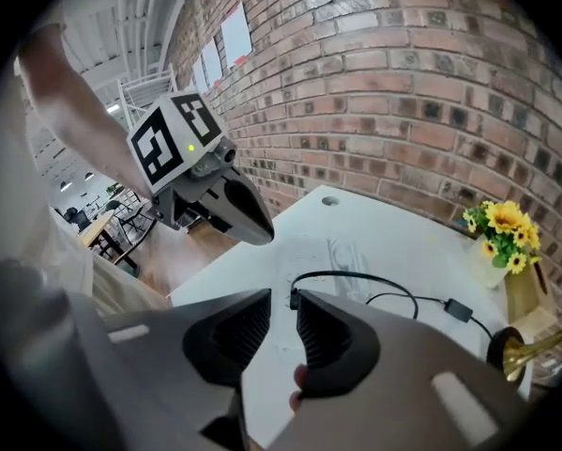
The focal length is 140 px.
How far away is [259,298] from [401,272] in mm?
288

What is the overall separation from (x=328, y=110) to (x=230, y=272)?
20.90 inches

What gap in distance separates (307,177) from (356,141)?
0.841 feet

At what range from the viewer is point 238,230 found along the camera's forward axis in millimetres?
156

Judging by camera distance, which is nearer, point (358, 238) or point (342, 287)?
point (342, 287)

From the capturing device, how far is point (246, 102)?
21.80 inches

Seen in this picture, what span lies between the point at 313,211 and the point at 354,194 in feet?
0.589

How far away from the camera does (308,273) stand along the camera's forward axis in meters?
0.237

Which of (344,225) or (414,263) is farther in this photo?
(344,225)

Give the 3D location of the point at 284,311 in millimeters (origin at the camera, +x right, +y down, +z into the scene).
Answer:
(5, 132, 200)

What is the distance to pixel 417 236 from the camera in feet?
0.894

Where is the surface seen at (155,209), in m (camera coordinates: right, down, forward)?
(-0.137, -0.015, 0.125)

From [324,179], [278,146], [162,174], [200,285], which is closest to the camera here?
[162,174]

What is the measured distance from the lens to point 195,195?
0.117 m

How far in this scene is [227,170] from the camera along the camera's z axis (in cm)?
16.8

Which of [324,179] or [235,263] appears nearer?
[235,263]

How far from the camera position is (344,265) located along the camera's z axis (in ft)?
0.785

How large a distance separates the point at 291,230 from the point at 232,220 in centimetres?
23.6

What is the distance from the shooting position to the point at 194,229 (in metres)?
1.762

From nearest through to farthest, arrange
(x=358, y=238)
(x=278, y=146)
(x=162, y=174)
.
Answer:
1. (x=162, y=174)
2. (x=358, y=238)
3. (x=278, y=146)

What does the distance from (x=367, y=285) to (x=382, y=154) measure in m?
0.353

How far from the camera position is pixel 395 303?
18.5 cm

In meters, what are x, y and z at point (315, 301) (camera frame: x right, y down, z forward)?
(0.023, 0.052, 0.089)
